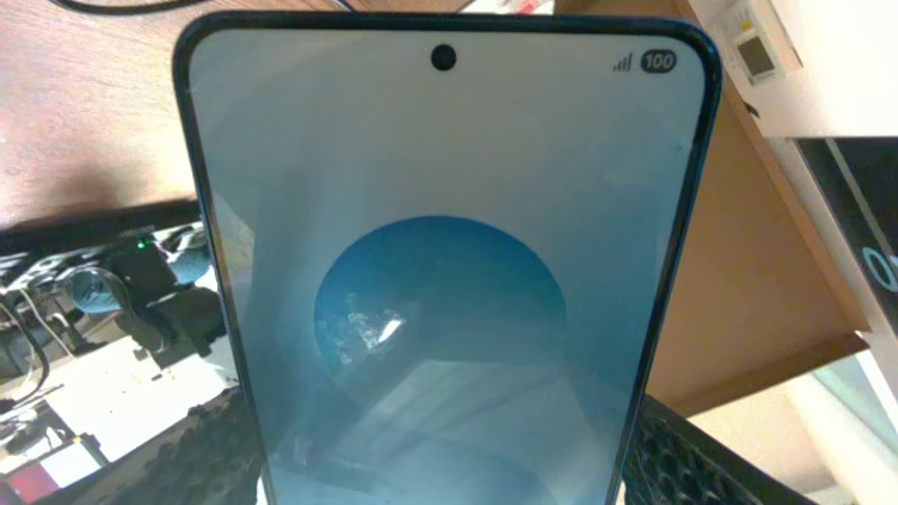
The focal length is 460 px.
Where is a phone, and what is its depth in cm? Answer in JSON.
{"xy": [446, 160], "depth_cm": 6.7}
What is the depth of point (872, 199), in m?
0.799
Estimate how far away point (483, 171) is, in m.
0.068
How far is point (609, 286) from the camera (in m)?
0.076
